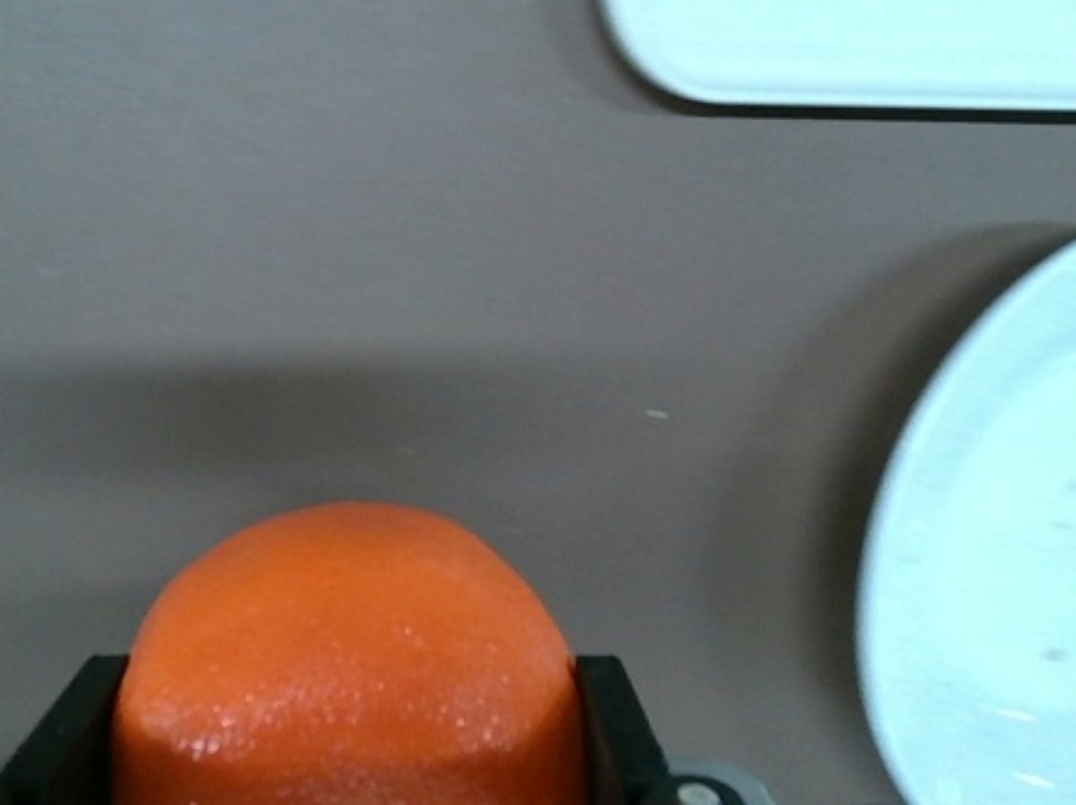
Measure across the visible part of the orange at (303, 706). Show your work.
True size ≈ 6.8 cm
Edge pixels: (118, 706), (577, 706)
Apparent size = 577 − 118 = 459 px
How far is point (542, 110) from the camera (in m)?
0.26
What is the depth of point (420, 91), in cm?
25.4
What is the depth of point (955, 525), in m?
0.30
